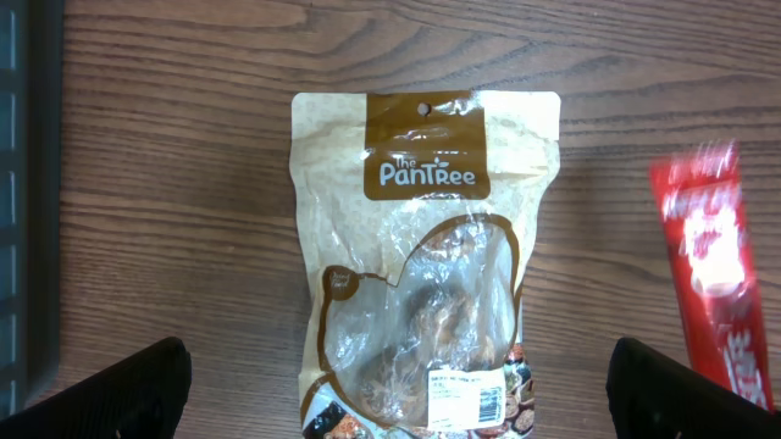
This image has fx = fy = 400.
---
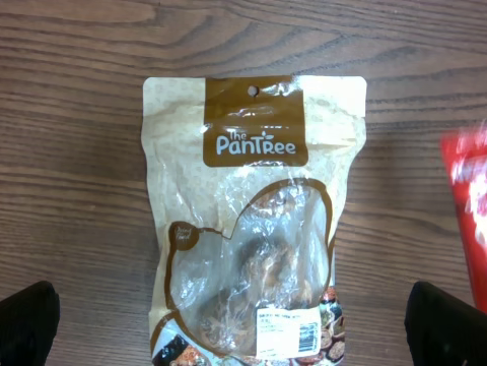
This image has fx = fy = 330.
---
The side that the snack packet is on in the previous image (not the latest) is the right.
